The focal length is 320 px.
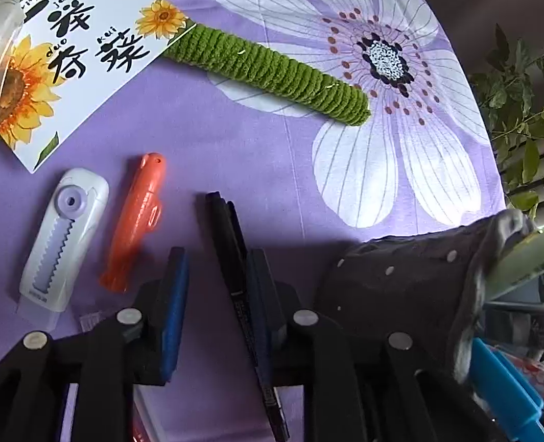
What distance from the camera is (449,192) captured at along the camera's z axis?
0.20 m

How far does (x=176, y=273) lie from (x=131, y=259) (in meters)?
0.04

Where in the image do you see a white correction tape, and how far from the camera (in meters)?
(65, 239), 0.115 meters

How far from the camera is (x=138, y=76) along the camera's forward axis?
0.15 metres

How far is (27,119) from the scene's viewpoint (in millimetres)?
103

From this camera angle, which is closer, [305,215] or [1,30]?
[1,30]

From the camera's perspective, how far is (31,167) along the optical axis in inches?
4.15

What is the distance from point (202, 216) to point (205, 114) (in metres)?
0.05

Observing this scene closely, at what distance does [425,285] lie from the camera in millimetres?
94

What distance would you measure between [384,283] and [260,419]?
0.10 m

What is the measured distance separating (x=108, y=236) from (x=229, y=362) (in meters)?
0.08

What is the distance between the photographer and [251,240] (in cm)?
15.4

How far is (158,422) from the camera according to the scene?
0.13 m

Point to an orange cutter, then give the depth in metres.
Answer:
[136,223], 0.129 metres

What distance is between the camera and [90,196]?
4.70 inches

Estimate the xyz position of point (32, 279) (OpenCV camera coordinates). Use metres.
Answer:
(-0.103, 0.030, 0.107)

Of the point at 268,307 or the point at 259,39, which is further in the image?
the point at 259,39

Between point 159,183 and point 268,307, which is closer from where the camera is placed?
point 268,307

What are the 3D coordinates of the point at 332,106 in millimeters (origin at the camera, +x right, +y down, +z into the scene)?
(35, -61, 162)

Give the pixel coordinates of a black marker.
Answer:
[242, 307]
